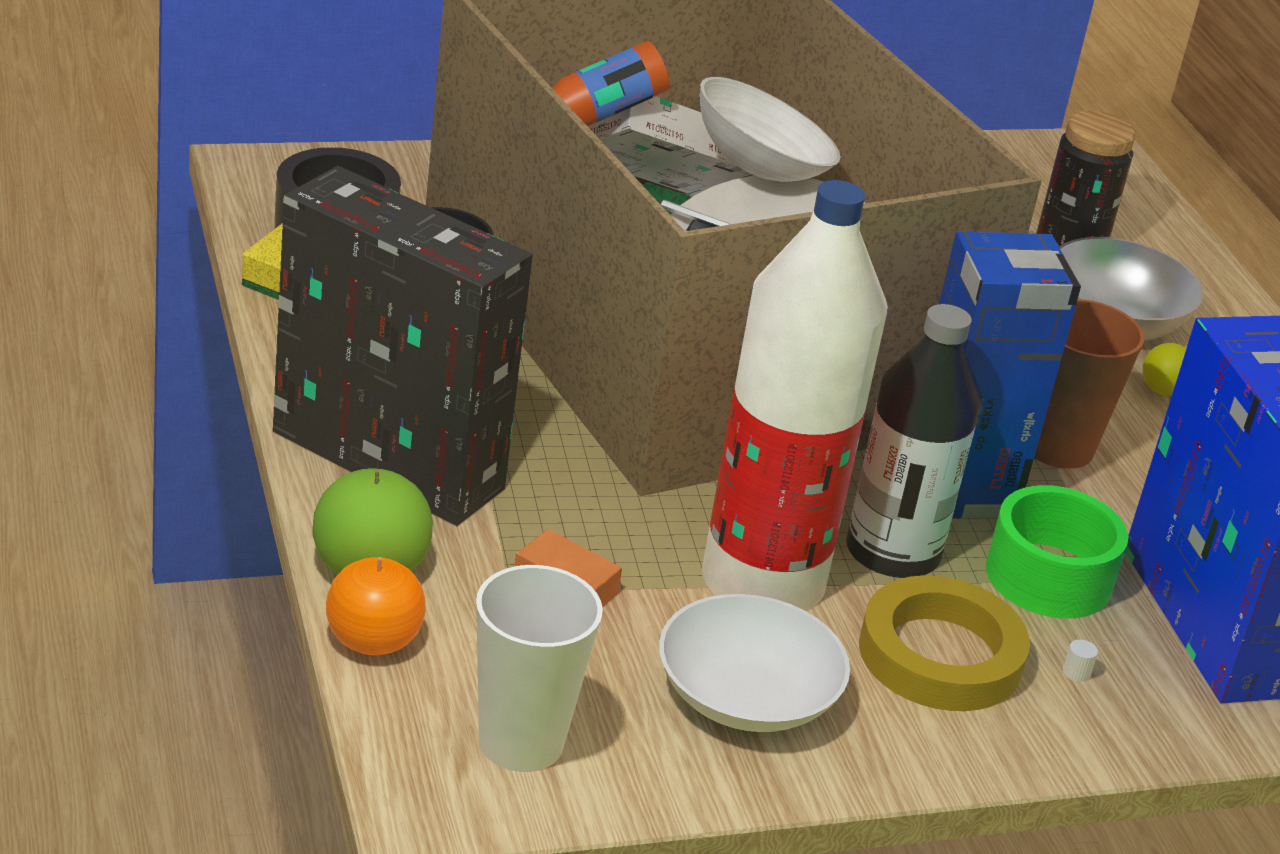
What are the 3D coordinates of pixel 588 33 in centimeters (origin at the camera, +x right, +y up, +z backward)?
(-4.3, 32.5, -197.1)

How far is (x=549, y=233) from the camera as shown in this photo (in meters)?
1.793

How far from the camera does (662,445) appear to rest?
5.622 feet

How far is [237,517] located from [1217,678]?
46.82 inches

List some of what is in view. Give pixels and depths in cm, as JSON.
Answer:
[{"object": "bowl", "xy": [766, 127], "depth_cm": 191.4}, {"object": "cup", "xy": [1088, 383], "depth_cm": 177.5}]

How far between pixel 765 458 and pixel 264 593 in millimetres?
1080

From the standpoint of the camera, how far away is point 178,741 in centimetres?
232.7

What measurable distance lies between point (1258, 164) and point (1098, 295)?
63.20 inches

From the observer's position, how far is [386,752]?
58.40 inches

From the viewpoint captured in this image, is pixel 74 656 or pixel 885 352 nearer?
pixel 885 352

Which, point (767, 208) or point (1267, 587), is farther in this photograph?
point (767, 208)

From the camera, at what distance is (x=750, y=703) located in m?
1.558

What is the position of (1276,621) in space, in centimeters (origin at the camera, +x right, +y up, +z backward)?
(42.3, -12.9, -158.9)

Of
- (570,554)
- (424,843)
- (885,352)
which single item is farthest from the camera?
(885,352)

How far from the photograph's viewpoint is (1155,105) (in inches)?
148.02

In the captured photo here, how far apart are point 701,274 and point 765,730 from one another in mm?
323

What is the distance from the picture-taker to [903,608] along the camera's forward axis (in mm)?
1641

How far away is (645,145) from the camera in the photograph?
6.379 ft
